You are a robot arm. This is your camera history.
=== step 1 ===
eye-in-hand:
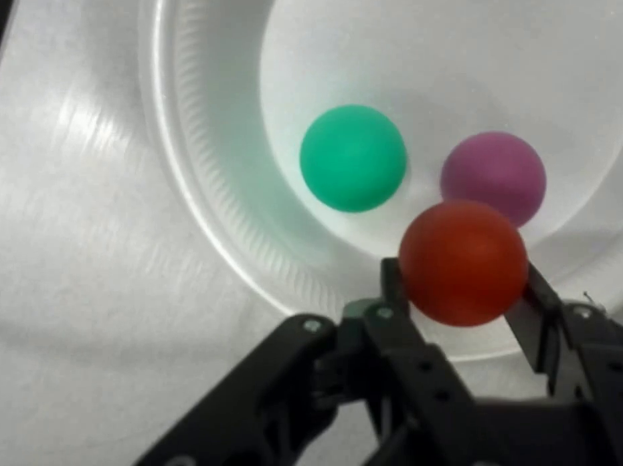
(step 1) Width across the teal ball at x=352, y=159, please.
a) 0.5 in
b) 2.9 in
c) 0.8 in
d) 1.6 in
d
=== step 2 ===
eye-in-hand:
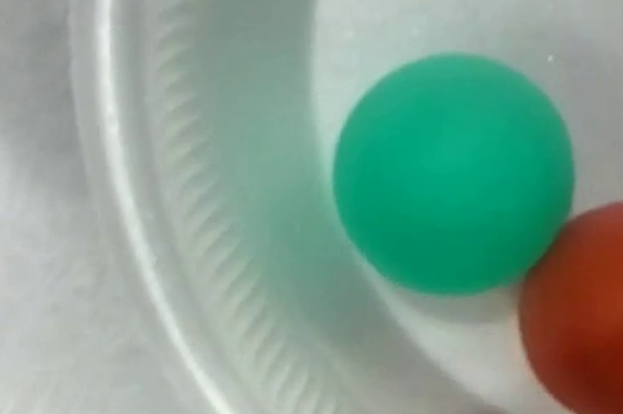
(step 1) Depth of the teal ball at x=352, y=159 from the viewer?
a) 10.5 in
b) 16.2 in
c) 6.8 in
c
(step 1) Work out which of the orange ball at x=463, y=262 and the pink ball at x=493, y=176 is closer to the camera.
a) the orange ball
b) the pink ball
a
